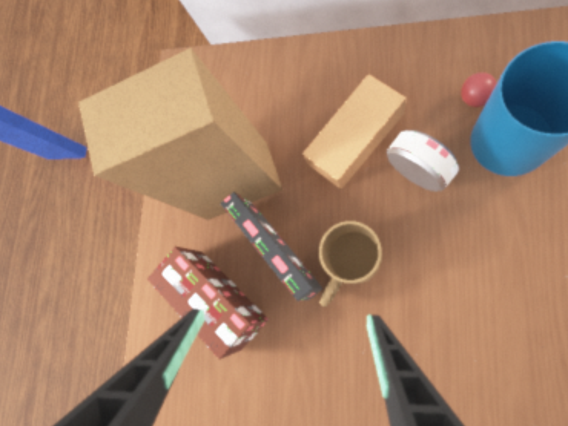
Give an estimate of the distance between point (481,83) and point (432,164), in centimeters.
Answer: 14
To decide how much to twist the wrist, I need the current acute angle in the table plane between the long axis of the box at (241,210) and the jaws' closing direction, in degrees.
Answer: 48
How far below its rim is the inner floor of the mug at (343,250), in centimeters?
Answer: 6
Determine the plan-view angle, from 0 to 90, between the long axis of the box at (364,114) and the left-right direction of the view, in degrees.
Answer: 49
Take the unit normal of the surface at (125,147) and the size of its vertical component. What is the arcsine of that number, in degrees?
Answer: 90
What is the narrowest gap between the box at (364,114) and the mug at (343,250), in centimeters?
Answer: 6
